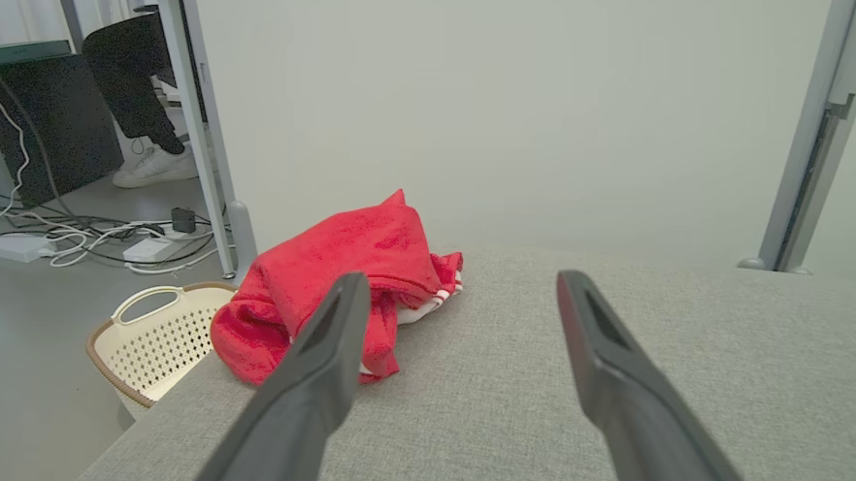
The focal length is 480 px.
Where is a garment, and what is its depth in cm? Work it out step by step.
Pixel: (126, 47)
Edge pixels: (118, 23), (144, 135)
Size in the image = √((144 − 118)² + (135 − 23)²) = 115 px
Real size ≈ 40.7 cm
Depth = focal length × real size / size in the image = 480 × 40.7 / 115 = 169.9 cm
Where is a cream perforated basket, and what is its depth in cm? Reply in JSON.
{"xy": [144, 349], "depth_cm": 79.3}
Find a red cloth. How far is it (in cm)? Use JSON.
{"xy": [368, 240], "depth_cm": 32.6}
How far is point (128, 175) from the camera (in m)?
1.799
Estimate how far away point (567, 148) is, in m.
0.754
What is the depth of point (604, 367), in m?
0.079
